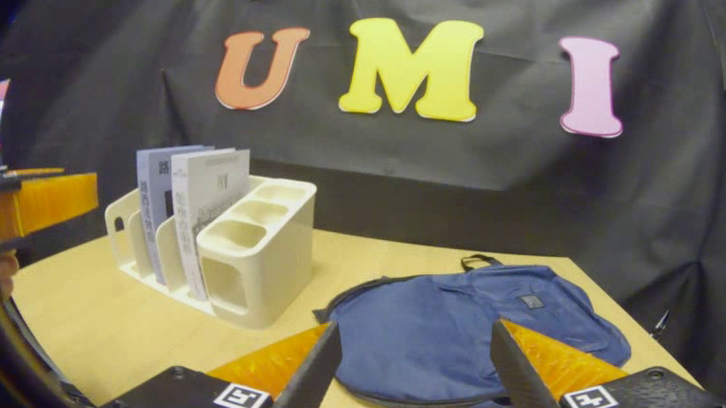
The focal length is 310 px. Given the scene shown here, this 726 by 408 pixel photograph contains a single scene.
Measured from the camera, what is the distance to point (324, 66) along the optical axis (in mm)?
765

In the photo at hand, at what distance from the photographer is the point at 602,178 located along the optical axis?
590mm

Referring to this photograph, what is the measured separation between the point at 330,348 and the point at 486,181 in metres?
0.658

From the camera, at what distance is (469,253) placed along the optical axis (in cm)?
74.0

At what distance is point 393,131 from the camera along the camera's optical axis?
741 millimetres

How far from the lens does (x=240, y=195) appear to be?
50.4 centimetres

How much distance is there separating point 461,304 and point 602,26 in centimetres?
85.3

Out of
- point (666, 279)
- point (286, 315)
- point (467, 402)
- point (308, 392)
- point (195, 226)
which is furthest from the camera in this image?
point (666, 279)

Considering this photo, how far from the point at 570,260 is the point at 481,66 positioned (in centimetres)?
64.0

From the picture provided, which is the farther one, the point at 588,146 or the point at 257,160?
the point at 257,160

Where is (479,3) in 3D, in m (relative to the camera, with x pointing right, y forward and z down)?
(0.280, 0.603, -0.608)

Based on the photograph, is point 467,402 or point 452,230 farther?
point 452,230

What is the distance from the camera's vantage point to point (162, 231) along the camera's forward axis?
383 mm

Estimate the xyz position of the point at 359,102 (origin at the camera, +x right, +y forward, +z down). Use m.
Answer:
(-0.017, 0.759, -0.298)

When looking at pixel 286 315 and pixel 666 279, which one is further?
pixel 666 279

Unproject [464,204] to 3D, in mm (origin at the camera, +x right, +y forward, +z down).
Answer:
(248, 721, 1)

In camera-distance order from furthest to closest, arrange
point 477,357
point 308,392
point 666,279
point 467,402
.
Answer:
point 666,279 → point 477,357 → point 467,402 → point 308,392

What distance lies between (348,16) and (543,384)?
3.067 ft

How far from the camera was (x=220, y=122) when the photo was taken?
88.2 cm

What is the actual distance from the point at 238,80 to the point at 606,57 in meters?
1.057

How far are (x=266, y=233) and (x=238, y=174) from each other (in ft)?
0.571

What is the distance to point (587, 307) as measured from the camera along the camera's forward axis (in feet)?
1.123

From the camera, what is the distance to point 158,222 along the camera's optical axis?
397 mm
